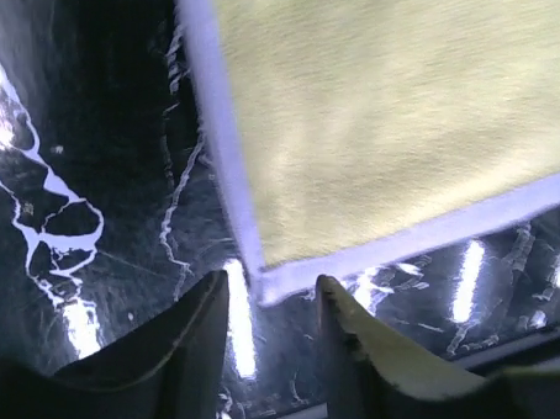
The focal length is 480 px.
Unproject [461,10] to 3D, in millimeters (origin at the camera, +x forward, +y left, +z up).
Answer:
(151, -57, 62)

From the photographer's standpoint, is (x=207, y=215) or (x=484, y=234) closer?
(x=207, y=215)

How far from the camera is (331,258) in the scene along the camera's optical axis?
194mm

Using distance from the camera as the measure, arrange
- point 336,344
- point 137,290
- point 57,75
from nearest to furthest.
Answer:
point 336,344
point 57,75
point 137,290

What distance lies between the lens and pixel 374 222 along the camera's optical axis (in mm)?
191

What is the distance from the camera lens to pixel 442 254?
8.80 inches

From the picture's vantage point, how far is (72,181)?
5.79 inches

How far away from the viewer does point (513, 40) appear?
165mm

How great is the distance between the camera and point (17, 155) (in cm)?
13.8

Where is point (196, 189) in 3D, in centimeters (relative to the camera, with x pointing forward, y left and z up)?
(16.3, 2.8, 0.7)

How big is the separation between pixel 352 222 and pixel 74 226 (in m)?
0.100

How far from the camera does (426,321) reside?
24.8 centimetres

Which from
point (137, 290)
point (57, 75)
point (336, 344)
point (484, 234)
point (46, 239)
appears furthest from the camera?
point (484, 234)

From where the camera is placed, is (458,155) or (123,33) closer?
(123,33)

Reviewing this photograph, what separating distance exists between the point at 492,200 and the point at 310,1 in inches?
4.91

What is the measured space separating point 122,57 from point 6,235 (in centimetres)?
6.8

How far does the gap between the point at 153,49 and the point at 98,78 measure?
1.7 cm

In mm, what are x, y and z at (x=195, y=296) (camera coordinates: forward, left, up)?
(115, 20, -21)

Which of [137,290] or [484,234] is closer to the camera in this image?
[137,290]

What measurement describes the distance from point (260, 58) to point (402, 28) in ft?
0.149

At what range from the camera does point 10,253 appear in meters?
0.153

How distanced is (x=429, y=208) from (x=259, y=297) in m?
0.079

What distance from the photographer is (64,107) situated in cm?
13.5
